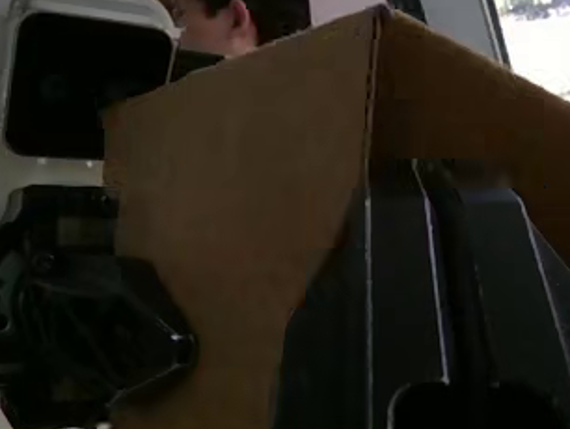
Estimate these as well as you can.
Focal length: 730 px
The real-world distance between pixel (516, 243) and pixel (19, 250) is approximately 15.4 centimetres.
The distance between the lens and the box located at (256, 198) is 11.9 centimetres.
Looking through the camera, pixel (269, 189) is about 11.5 centimetres away.
